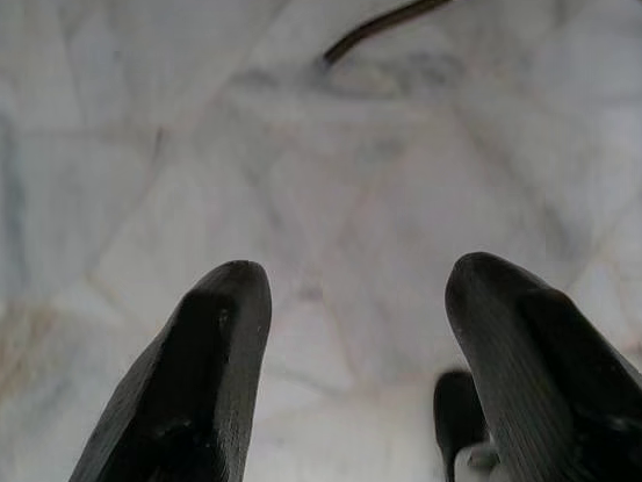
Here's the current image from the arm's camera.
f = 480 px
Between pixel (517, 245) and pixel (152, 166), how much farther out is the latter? 157 mm
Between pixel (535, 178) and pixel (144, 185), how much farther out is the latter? 119 mm
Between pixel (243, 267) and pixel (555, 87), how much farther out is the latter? 698 mm
